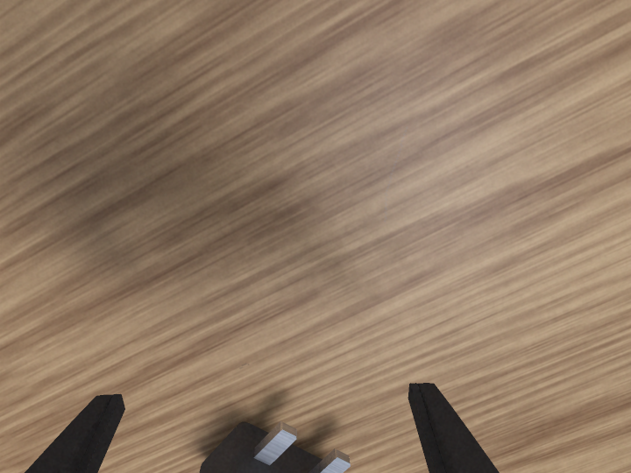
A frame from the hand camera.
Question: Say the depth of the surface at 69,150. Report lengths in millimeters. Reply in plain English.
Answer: Roughly 120 mm from the viewpoint.

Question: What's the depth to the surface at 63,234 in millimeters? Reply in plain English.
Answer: I'd estimate 130 mm.

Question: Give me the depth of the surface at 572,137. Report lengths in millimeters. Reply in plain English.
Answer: It's 123 mm away.

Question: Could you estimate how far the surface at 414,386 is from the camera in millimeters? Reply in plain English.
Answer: It's about 109 mm away.

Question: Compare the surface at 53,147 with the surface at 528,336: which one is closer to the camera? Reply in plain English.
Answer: The surface at 53,147 is closer to the camera.

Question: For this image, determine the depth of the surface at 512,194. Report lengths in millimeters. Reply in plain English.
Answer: 130 mm, roughly.

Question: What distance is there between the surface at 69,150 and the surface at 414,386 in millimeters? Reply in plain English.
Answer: Best guess: 103 mm.

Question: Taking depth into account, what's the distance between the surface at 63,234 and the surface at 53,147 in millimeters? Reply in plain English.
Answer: approx 25 mm

